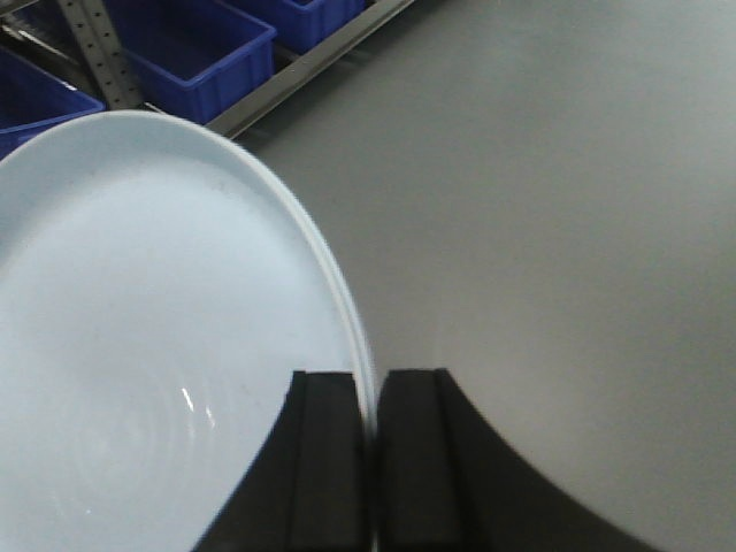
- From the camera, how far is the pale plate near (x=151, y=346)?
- Around 18.0cm.
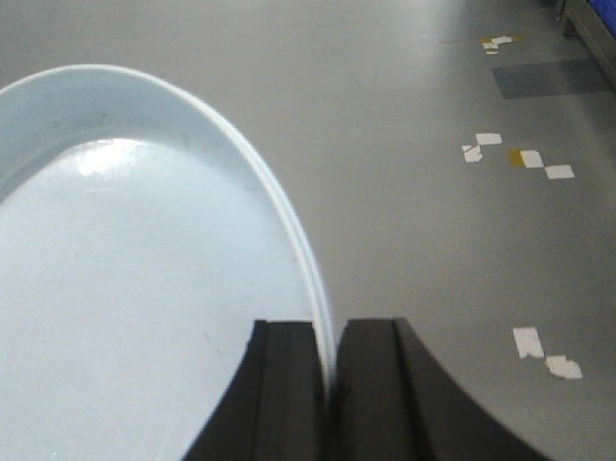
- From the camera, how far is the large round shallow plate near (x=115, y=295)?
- Around 17.8cm.
